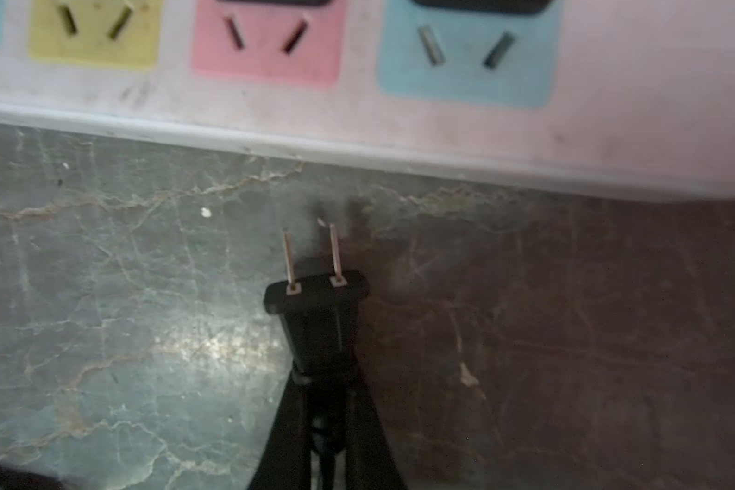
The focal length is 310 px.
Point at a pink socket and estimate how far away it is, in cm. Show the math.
Pixel: (266, 43)
Edge pixels: (197, 1), (345, 14)
Apparent size = √((345 - 197)² + (14 - 1)²) = 149 px
True size ≈ 3.4 cm
Depth = focal length · true size / apparent size = 310 · 3.4 / 149 = 7.1 cm
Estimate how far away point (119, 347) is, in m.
0.11
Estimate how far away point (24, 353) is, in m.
0.11
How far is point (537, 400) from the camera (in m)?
0.09
